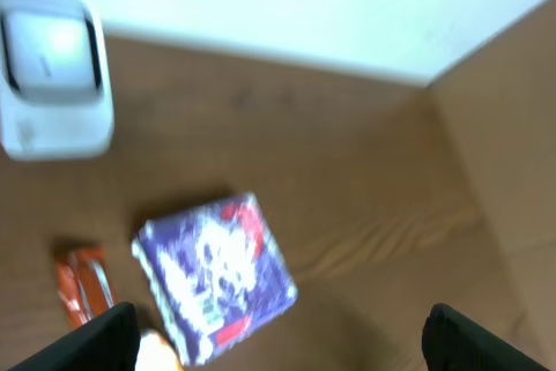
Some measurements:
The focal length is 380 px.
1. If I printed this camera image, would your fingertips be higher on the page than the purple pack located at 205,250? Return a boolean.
False.
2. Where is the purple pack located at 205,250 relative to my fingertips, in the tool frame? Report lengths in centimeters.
6.8 cm to the left, 12.8 cm down, 21.6 cm forward.
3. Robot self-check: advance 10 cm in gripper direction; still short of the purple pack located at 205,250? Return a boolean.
True
